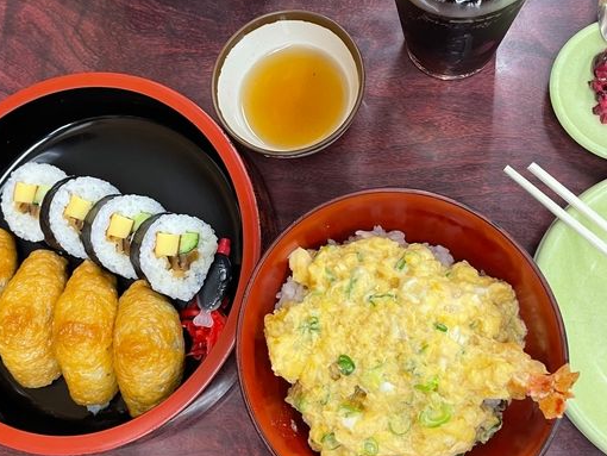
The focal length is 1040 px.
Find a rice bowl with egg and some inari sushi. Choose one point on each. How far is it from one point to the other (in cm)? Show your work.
Rice bowl with egg: at (400, 354), depth ≈ 50.0 cm
Inari sushi: at (87, 336), depth ≈ 57.2 cm
Offset across the image ≈ 16.2 cm
Depth offset = 57.2 - 50.0 = 7.2 cm
Total distance = √(offset across the image² + depth offset²) = √(16.2² + 7.2²) = 17.7 cm
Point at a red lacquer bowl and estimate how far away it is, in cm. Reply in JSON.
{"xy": [80, 144], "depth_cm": 65.9}
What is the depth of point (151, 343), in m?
0.559
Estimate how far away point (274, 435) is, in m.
0.499
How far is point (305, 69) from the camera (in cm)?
62.4
